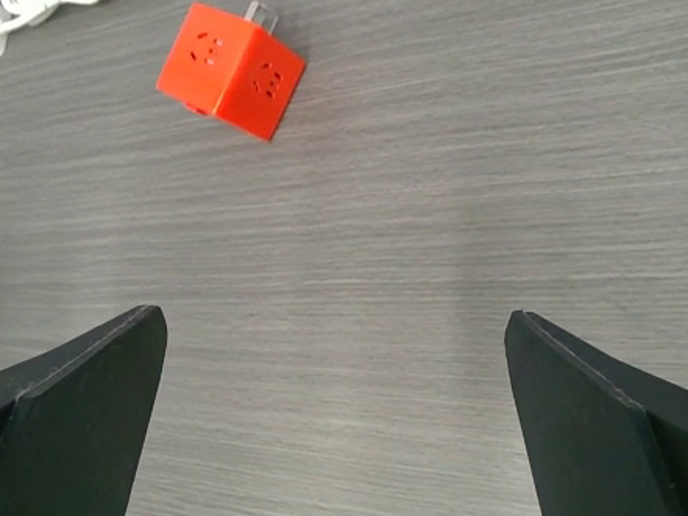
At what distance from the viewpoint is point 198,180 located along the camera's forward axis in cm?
43.4

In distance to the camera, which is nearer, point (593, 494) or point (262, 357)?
point (593, 494)

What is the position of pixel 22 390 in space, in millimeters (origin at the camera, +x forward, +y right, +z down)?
(90, -48, 20)

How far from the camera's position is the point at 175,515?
1.331ft

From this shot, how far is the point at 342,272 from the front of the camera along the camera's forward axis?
372 millimetres

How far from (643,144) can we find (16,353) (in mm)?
482

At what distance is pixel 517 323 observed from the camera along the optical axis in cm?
14.3

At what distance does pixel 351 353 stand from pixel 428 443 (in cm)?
6.7

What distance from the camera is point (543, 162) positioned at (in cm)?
32.6

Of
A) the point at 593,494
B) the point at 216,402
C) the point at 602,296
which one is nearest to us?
the point at 593,494

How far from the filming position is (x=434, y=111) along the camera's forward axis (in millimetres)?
358

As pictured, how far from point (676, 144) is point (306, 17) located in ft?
0.798

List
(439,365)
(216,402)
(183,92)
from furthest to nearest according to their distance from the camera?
(216,402), (183,92), (439,365)

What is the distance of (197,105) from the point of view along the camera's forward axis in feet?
1.191

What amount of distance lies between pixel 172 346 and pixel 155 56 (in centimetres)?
22.4

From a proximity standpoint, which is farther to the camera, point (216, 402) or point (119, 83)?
point (119, 83)

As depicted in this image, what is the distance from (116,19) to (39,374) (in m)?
0.473

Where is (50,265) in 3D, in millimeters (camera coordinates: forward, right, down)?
(494, -239, 6)

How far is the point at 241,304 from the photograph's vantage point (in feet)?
1.322

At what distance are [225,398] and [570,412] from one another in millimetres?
321

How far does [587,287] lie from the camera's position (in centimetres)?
30.8

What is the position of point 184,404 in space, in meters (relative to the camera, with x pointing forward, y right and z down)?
(0.414, -0.108, 0.099)

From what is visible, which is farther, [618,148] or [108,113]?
[108,113]
